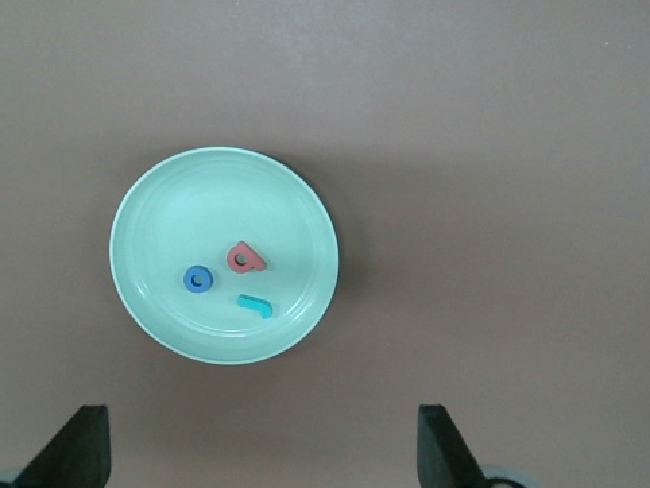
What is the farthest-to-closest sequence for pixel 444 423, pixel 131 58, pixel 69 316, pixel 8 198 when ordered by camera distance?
pixel 69 316 → pixel 8 198 → pixel 131 58 → pixel 444 423

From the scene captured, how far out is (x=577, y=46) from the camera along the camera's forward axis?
0.430 metres

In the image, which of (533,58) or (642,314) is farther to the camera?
(642,314)

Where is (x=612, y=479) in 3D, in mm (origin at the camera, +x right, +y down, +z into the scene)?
(291, 238, 554)

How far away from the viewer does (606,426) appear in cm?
53.5

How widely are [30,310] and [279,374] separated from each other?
0.814 feet

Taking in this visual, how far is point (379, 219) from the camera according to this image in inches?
18.48

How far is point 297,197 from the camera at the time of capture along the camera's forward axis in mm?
450

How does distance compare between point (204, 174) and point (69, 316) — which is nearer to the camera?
point (204, 174)

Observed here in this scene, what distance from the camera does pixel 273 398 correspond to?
0.521m

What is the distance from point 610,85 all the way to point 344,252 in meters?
0.264

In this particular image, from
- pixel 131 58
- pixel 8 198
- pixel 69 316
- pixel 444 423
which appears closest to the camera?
pixel 444 423

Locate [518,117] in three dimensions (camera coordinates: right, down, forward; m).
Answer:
(0.164, -0.107, 0.446)

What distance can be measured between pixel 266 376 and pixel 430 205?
0.746 ft

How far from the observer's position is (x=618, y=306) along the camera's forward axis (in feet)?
1.634

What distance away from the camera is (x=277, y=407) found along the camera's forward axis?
52.4 centimetres

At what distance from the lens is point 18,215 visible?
0.462 metres

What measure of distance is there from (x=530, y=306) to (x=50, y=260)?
1.473 feet

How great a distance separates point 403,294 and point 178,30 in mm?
305

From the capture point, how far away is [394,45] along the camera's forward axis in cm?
42.7

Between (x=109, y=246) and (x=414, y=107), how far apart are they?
30.0 cm

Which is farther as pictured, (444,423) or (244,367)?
(244,367)

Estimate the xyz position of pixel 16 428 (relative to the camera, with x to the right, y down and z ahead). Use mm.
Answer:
(-317, 189, 527)
